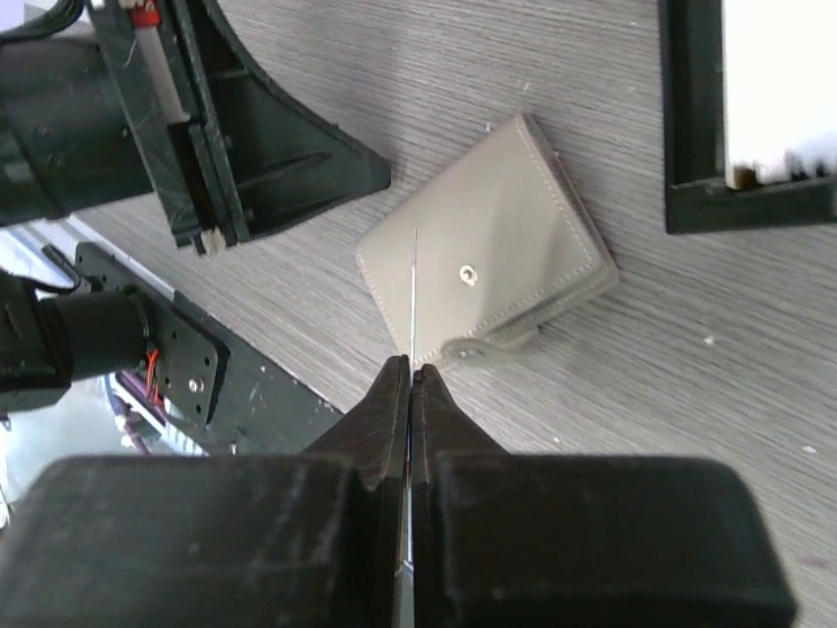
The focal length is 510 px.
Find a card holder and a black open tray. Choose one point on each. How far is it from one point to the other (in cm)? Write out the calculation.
Card holder: at (487, 259), depth ≈ 21.4 cm
Black open tray: at (692, 118), depth ≈ 15.3 cm
Difference across the image ≈ 6.5 cm
Depth difference = 21.4 − 15.3 = 6.1 cm
Total distance = √(difference across the image² + depth difference²) = √(6.5² + 6.1²) = 8.9 cm
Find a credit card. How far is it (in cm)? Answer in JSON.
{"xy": [415, 280], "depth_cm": 23.6}
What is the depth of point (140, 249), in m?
0.395
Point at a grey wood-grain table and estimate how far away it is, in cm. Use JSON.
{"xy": [680, 368], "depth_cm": 19.9}
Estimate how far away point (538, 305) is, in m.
0.204
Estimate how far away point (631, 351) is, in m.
0.208
